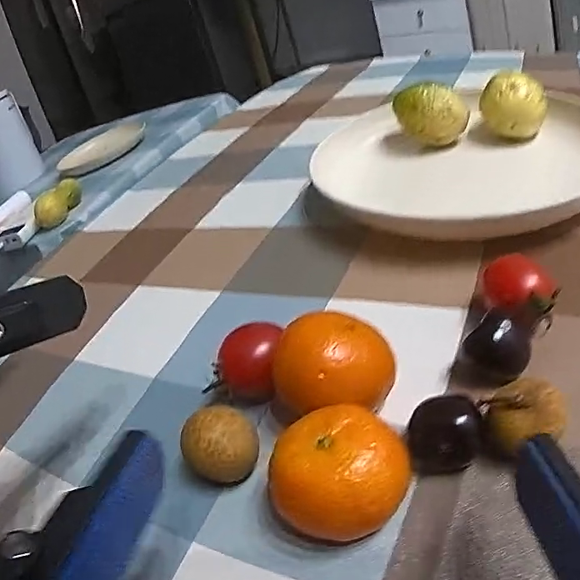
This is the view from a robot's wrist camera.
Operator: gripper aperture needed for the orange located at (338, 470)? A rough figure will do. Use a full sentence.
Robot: The estimated width of the orange located at (338, 470) is 0.04 m.
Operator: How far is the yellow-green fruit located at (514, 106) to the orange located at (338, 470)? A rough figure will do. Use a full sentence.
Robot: In the real scene, the yellow-green fruit located at (514, 106) and the orange located at (338, 470) are separated by 0.27 m, point to point.
